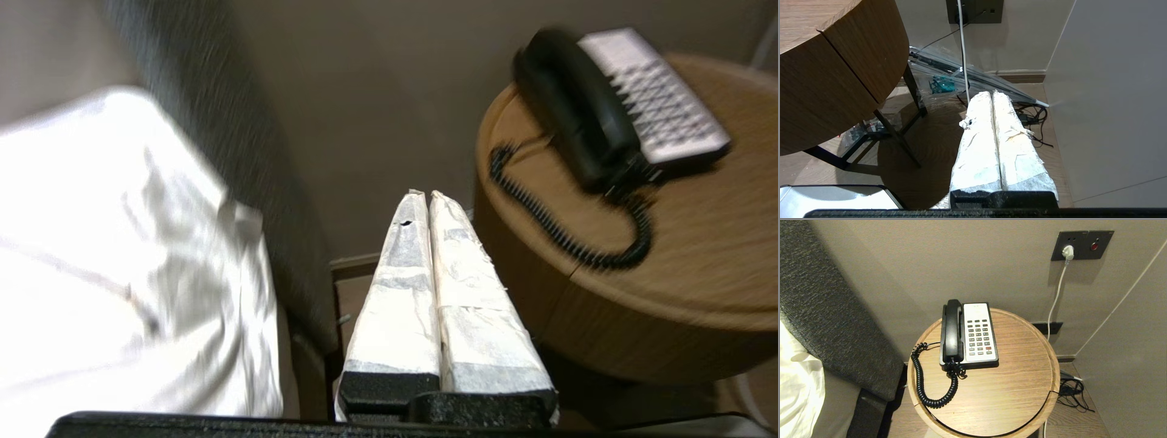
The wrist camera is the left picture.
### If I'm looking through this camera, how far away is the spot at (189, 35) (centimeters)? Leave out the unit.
35.9

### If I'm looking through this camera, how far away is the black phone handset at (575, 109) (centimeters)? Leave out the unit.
41.8

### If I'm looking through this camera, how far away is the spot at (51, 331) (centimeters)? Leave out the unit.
30.4

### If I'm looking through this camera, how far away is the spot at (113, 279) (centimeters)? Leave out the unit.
32.9

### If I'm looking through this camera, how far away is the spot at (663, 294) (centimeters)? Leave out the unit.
33.1

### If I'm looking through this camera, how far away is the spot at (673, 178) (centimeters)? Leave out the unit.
40.2

